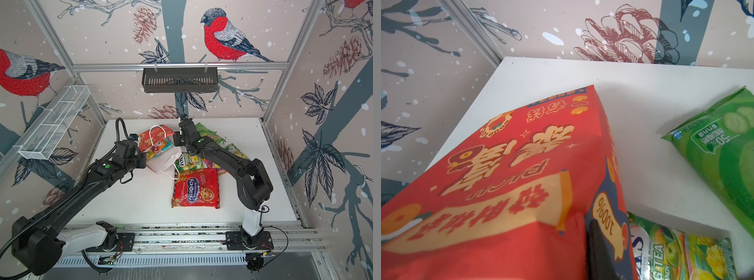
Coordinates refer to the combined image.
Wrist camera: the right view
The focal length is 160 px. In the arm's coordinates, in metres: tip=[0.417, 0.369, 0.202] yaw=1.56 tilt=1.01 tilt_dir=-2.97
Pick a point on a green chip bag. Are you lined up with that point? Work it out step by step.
Green chip bag: pixel (752, 157)
Spot straight below the gripper: (586, 227)
Offset right in the picture ≈ 0.188 m
Offset up in the picture ≈ 0.078 m
Picture right, in the arm's axes = (cos(yaw), sin(yaw)) = (cos(1.56), sin(1.56)) = (0.011, 1.000)
Picture up, in the arm's axes = (-sin(yaw), cos(yaw)) = (-1.000, 0.011)
Move = offset right × picture right + offset up × picture up = 0.188 × (0.011, 1.000) + 0.078 × (-1.000, 0.011) = (-0.076, 0.189) m
New position = tip + move = (0.417, 0.369) + (-0.076, 0.189) = (0.341, 0.558) m
Length of the move = √((-0.076)² + 0.189²) = 0.204 m
Lined up (within 0.02 m)? 0.204 ≥ 0.02, so no
